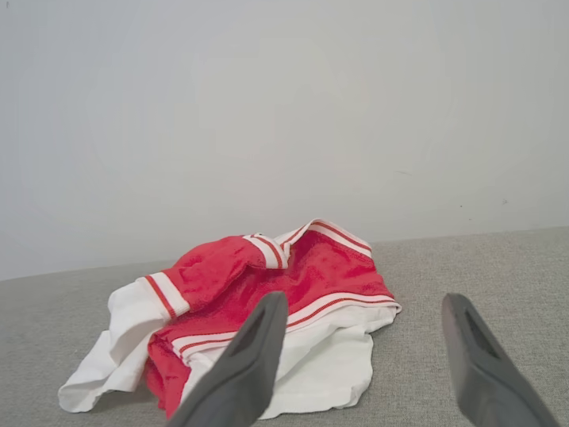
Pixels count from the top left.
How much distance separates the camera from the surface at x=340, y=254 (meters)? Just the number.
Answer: 0.369
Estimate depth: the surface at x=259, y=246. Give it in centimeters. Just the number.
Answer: 31.7
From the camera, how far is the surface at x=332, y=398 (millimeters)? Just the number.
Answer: 240
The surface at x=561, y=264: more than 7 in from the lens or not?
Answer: yes
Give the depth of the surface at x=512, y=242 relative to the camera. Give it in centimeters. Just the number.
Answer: 36.8
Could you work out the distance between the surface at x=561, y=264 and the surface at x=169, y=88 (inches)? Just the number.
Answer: 22.3
